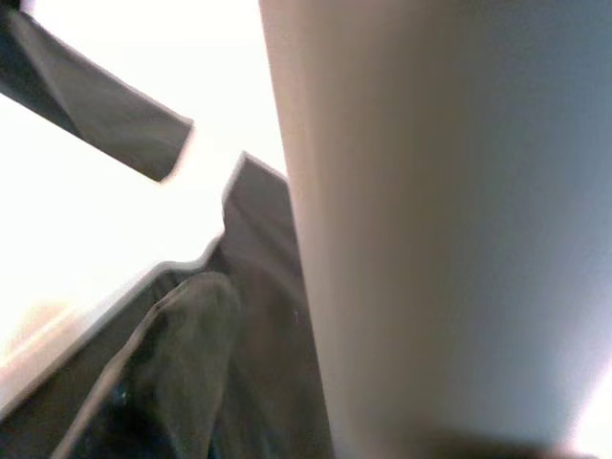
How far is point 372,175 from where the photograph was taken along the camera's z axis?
0.132 ft

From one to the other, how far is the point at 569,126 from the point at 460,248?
0.045 feet

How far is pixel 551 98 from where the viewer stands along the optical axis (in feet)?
0.09

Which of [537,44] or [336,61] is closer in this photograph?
[537,44]

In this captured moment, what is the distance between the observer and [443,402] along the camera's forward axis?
0.148 feet

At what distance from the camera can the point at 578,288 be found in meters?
0.03

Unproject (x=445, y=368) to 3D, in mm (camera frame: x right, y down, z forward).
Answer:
(15, 16, 43)

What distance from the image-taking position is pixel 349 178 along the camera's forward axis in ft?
0.12

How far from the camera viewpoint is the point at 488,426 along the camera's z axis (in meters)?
0.04

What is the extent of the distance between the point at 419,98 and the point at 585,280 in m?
0.03

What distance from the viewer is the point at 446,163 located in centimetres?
4.7

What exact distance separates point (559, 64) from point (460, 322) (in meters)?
0.03

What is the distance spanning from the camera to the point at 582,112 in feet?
0.09

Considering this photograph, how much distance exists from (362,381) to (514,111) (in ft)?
0.12

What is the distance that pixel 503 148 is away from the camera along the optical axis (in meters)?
0.04

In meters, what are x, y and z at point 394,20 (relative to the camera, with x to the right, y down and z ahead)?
(0.009, -0.022, 0.041)

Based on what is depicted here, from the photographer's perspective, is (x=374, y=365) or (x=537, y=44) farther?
(x=374, y=365)

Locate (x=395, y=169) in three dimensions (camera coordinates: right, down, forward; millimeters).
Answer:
(11, -7, 46)
